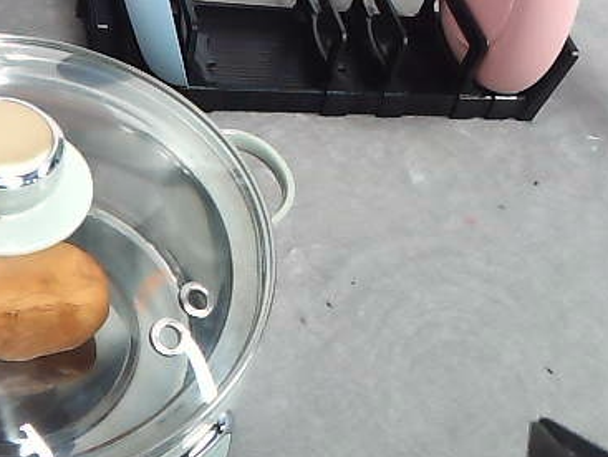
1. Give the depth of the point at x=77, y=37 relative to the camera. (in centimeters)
Depth: 62.3 centimeters.
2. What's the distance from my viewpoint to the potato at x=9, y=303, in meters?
Its depth is about 0.355 meters.
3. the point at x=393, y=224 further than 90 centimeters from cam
nope
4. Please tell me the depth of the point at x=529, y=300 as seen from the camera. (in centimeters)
It's about 58.5 centimeters away.
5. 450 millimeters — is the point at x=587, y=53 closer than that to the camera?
nope
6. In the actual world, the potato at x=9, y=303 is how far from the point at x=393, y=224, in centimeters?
That's roughly 32.3 centimeters.
